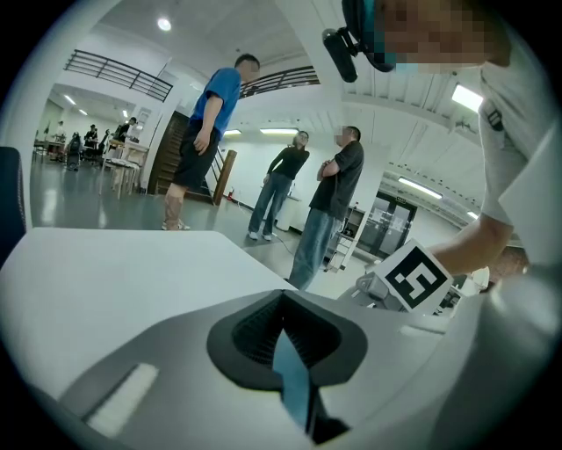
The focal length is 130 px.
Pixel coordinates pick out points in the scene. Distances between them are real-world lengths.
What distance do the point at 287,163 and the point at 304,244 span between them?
117.1 cm

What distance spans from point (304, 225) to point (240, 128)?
408.9 cm

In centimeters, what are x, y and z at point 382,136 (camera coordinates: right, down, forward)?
(209.1, -179.4, 204.7)

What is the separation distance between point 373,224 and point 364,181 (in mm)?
2738

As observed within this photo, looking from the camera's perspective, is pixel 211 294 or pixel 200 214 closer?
pixel 211 294

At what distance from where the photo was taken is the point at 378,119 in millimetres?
1690

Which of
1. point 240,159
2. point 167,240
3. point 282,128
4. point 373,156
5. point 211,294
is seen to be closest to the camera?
point 211,294

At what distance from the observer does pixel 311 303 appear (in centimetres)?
7.7

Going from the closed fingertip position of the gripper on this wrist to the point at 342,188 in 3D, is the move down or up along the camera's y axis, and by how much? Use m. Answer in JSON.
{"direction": "up", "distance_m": 0.314}

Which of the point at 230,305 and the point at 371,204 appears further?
the point at 371,204

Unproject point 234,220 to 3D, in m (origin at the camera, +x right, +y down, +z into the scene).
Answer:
(-0.825, -0.060, 2.260)

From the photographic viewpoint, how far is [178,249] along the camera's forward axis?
0.991 feet

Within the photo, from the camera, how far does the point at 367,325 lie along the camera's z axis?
1.88 inches

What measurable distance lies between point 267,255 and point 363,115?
2.912m

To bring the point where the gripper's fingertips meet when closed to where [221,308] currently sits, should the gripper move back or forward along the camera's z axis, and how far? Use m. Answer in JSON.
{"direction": "back", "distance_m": 0.044}

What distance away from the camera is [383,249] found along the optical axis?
13.907 ft

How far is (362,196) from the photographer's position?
8.284ft

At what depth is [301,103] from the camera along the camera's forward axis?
214.8cm

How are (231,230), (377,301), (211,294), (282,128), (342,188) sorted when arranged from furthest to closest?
(282,128)
(231,230)
(342,188)
(211,294)
(377,301)

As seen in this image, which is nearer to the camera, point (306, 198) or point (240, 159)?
point (306, 198)

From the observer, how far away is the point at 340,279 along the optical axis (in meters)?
2.090

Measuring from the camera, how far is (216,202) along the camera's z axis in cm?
279.5

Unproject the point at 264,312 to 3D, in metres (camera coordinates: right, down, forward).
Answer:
(-0.010, 0.055, 0.073)

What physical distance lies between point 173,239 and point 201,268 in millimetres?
149

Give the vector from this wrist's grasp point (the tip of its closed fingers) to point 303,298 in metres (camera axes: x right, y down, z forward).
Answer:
(0.008, 0.000, -0.024)

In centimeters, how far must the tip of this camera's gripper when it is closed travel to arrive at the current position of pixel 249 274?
25.6

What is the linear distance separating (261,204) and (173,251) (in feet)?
4.869
